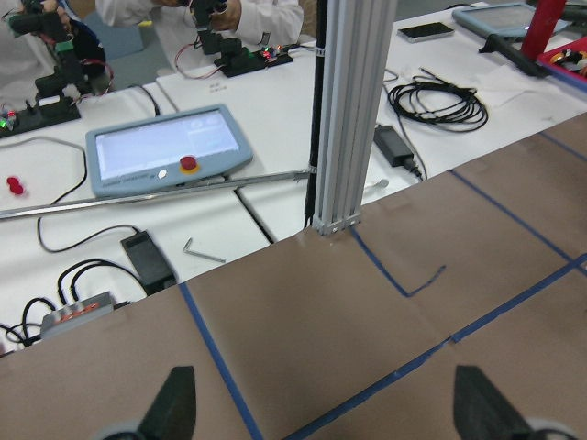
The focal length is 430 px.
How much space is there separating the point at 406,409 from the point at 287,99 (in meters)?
0.79

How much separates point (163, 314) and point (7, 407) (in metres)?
0.19

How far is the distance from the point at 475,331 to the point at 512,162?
0.46 metres

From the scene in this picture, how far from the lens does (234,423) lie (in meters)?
0.46

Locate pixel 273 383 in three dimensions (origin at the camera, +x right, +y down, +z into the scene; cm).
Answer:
(-2.5, 18.7, 49.1)

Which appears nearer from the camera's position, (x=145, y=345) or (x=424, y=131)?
(x=145, y=345)

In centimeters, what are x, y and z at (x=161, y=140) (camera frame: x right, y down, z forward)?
(-27.6, -16.7, 87.8)

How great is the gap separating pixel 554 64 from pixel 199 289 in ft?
3.67

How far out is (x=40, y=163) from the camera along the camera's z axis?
870mm

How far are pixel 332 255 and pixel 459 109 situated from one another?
1.993 feet

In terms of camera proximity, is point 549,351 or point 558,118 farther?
point 558,118

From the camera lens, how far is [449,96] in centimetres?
108.5

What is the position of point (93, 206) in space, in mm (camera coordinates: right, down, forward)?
(-361, -27, 759)

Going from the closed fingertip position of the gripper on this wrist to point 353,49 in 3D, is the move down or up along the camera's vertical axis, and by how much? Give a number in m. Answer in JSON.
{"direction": "up", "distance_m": 0.241}

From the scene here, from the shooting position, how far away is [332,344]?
532 millimetres

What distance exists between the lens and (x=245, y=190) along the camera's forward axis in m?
0.81

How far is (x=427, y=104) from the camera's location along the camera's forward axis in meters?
1.05

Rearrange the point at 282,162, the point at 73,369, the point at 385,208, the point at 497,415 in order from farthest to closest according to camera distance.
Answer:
the point at 282,162, the point at 385,208, the point at 73,369, the point at 497,415

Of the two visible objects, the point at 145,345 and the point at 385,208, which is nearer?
the point at 145,345

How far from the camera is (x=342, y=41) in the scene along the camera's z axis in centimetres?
43.8

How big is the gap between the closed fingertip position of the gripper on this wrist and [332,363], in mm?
371

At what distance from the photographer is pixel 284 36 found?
3.861 feet

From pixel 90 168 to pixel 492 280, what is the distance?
0.74 m

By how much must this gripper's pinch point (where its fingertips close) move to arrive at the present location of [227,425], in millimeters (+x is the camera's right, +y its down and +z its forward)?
(-85, 160, 293)

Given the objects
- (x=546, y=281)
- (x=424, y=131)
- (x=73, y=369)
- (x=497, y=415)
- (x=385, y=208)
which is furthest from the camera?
(x=424, y=131)

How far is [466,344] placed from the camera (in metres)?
0.54

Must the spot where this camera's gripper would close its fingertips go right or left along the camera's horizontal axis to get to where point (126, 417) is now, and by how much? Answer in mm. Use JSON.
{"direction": "left", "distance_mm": 194}
